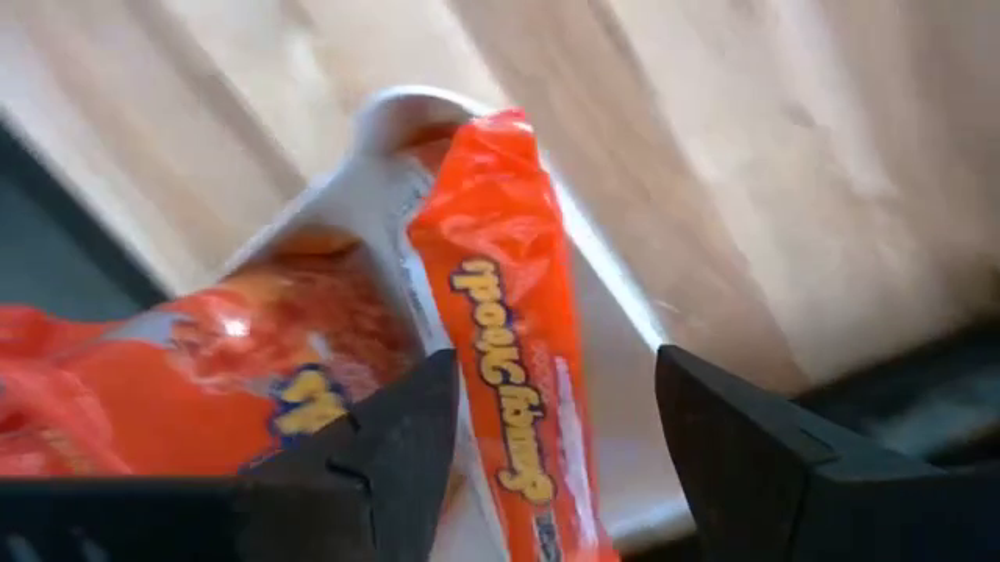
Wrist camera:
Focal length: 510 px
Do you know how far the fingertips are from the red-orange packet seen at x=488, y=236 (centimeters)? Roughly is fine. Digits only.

3

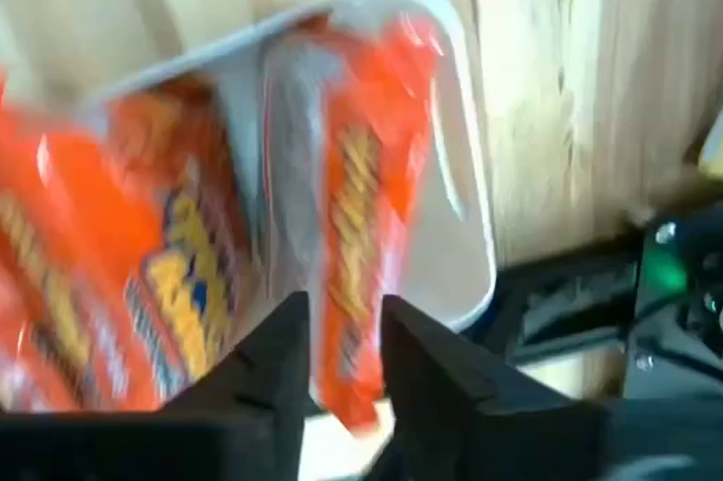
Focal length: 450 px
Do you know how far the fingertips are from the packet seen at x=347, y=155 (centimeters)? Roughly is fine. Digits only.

4

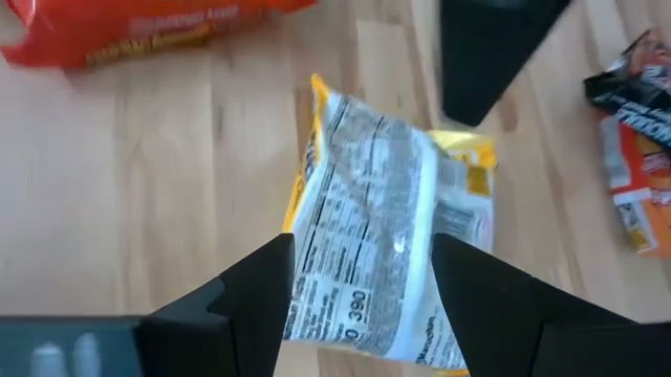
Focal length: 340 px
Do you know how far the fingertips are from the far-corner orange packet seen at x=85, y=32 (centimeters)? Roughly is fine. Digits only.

16

